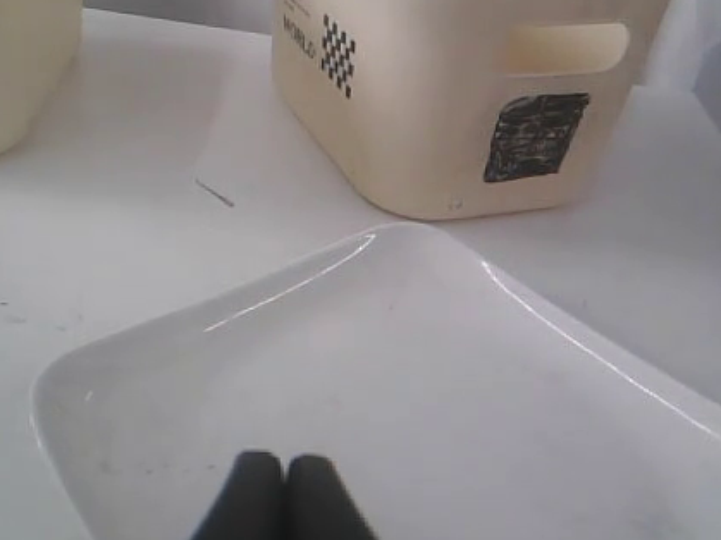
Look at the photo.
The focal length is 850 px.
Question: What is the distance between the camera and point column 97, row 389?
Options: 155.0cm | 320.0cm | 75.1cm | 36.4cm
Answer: 36.4cm

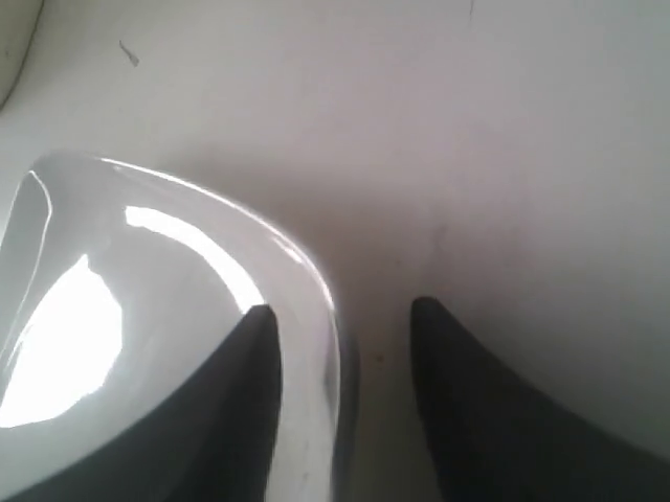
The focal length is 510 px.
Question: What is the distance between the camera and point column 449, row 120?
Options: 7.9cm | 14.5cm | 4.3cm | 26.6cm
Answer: 14.5cm

